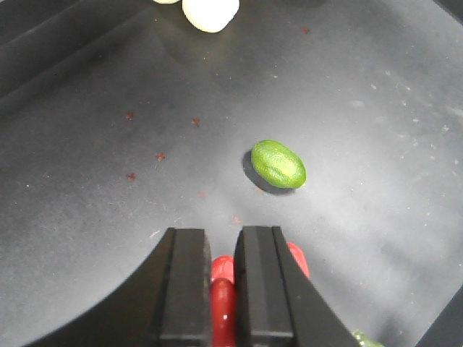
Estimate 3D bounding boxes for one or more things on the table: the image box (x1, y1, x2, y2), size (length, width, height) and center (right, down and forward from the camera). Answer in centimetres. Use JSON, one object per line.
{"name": "green lime", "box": [251, 140, 306, 189], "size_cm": [7.8, 4.6, 4.8], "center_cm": [6.0, -0.7, 48.6]}

